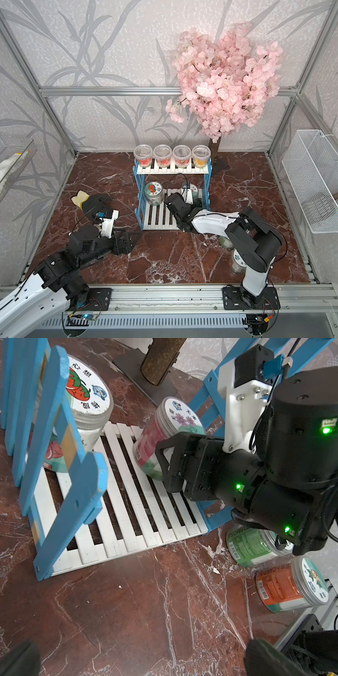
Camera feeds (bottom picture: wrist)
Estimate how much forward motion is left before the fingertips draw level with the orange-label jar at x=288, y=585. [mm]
approx. 234 mm
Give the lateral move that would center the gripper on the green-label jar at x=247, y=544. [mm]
196 mm to the right
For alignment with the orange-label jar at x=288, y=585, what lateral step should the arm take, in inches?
10.2 in to the right
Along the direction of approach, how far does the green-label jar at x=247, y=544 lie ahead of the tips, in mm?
approx. 279 mm
